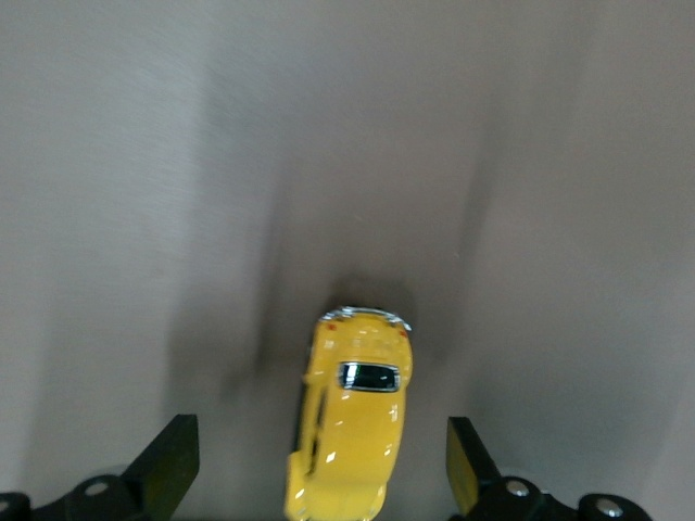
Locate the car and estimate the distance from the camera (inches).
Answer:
(x=354, y=429), 6.8 inches
